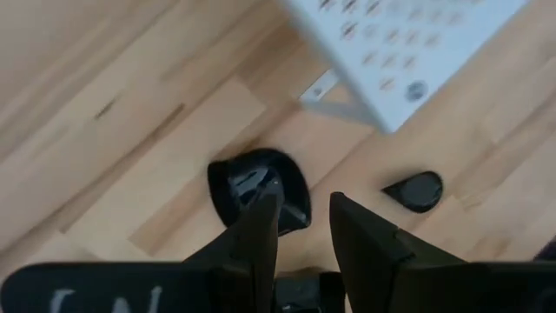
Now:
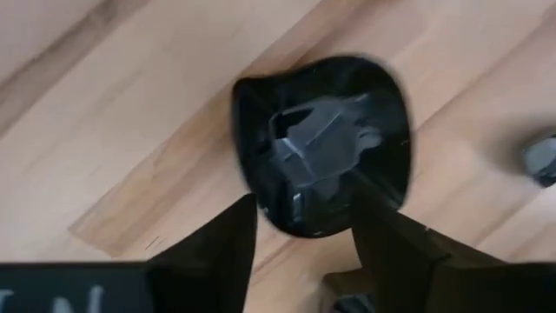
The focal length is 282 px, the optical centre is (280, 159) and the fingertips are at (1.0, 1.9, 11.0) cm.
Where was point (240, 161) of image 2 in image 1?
[214, 205]
